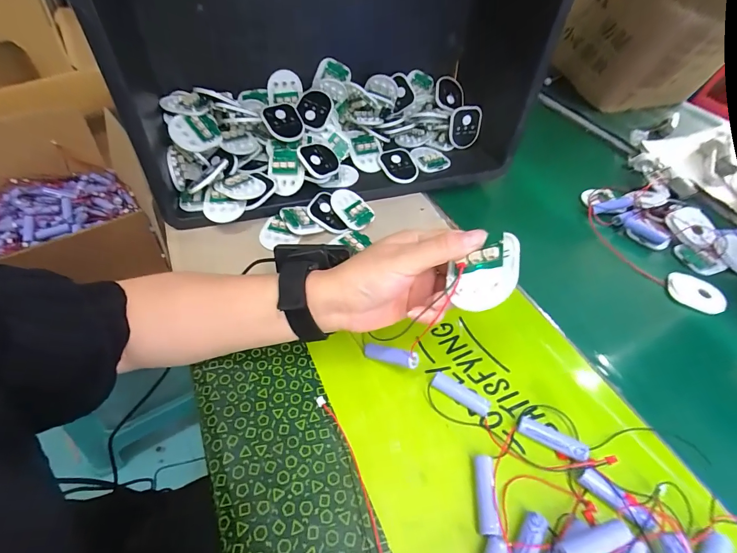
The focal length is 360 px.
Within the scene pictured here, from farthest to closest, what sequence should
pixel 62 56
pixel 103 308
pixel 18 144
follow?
pixel 62 56 → pixel 18 144 → pixel 103 308

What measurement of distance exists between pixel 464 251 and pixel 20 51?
8.655 ft

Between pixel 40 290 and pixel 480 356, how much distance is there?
0.362 metres

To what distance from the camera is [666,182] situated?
0.600 metres

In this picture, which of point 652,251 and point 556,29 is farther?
point 652,251

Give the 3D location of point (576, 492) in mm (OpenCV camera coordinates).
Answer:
(158, 164, 288)

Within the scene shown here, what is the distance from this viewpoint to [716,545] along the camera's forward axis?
0.261 meters

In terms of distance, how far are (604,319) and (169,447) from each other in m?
1.093

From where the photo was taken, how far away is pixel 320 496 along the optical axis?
0.874 ft

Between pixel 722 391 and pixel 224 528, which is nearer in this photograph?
pixel 224 528

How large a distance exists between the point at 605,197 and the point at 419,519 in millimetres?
545

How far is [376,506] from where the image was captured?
0.878 ft

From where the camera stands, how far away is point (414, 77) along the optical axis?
1.900ft

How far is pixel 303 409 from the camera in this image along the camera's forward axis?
30.6 centimetres

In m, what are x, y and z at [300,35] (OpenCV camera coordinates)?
(-0.100, -0.355, 0.519)

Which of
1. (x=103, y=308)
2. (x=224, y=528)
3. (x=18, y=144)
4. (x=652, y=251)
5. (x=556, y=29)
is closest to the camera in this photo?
(x=224, y=528)

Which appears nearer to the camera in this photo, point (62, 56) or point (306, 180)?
point (306, 180)

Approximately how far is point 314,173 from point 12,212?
58.3 cm

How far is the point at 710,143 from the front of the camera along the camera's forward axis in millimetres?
715

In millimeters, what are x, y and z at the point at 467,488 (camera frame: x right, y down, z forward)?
(73, 159, 280)

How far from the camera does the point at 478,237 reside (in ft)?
0.817

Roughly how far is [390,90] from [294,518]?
0.548 meters

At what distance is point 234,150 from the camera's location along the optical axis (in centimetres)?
44.8
